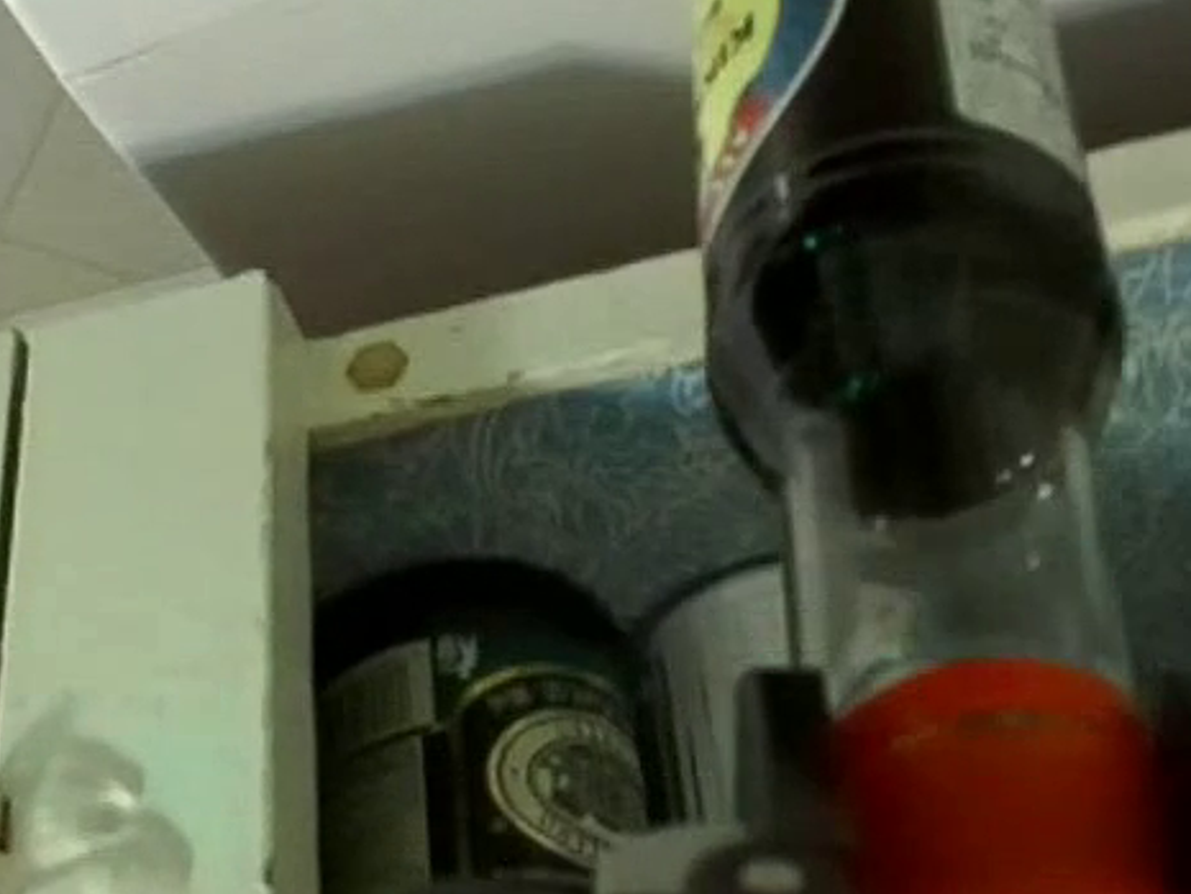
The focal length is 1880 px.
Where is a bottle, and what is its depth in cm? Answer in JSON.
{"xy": [897, 211], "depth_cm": 19.8}
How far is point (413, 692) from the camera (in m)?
0.36
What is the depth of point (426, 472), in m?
0.36
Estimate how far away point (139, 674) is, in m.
0.29
